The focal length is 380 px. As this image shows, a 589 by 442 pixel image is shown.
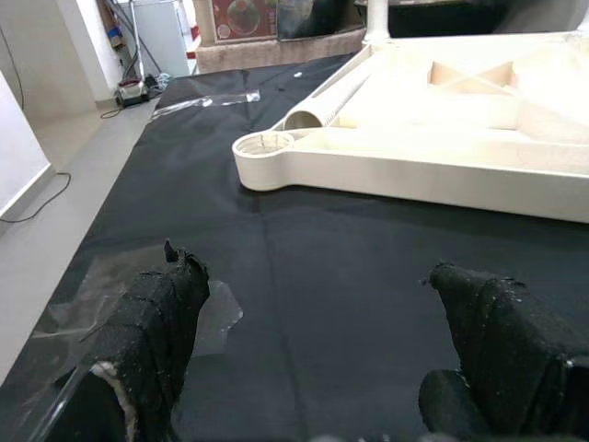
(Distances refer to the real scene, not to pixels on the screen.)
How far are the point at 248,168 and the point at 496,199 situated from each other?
0.20 m

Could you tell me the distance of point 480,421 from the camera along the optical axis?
0.260 feet

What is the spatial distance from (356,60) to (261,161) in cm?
29.4

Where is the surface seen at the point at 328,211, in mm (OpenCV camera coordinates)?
(23, -7, 301)

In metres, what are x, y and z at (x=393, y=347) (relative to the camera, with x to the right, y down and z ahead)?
(0.048, 0.065, 0.191)

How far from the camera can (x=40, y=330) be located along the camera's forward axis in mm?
229

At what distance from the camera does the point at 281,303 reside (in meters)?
0.23

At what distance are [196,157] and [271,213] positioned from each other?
15.4 centimetres

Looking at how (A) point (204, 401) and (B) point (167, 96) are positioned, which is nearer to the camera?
(A) point (204, 401)

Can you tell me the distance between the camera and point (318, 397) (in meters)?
0.17

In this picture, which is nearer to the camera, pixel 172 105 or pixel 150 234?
pixel 150 234

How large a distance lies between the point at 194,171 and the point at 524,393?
0.36 m

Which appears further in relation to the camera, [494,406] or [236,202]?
[236,202]

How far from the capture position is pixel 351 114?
39.5cm

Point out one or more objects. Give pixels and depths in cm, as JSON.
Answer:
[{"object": "open socket", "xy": [263, 146], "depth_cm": 35.8}]

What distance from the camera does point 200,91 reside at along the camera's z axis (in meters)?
0.64

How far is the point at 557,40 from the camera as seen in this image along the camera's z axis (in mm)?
470

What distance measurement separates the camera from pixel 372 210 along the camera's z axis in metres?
0.30
